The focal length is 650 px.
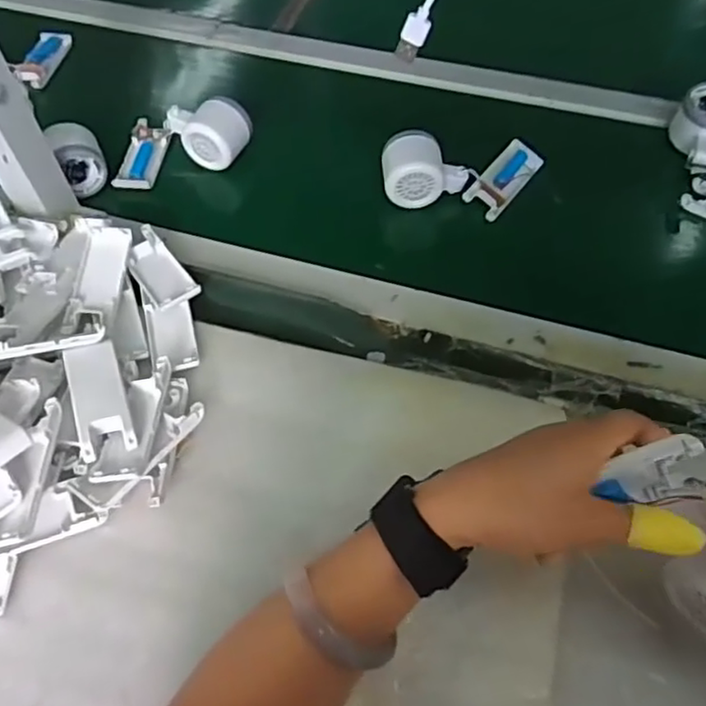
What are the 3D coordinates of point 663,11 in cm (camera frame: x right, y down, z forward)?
(40.7, -44.8, 84.9)

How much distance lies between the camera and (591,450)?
35.6 cm

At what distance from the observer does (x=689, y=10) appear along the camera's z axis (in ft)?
2.683

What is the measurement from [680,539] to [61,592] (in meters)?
0.385

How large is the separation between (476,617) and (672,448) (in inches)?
6.71

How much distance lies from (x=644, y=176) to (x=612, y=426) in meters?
0.475

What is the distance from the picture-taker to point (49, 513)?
465 mm

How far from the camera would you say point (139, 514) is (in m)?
0.468

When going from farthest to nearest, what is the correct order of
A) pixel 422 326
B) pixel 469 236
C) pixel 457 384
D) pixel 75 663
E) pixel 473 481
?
1. pixel 469 236
2. pixel 422 326
3. pixel 457 384
4. pixel 75 663
5. pixel 473 481

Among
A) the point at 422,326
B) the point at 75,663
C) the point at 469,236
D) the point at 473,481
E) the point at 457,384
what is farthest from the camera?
the point at 469,236

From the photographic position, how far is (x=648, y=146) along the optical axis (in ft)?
2.360

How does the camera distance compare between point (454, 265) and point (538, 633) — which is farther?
point (454, 265)

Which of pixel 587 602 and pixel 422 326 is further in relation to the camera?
pixel 422 326

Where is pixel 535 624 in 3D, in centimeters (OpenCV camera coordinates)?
(11.9, 17.6, 42.9)

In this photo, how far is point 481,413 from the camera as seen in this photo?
0.503 meters

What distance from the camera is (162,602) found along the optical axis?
439mm

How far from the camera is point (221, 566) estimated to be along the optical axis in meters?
0.442

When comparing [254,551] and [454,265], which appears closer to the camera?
[254,551]

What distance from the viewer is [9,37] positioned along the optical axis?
0.820 metres

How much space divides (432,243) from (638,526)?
1.376 ft

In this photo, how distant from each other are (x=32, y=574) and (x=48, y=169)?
0.354 metres

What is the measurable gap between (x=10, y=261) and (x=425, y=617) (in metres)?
0.441

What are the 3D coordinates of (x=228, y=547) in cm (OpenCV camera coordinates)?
(-8.5, 13.3, 44.8)
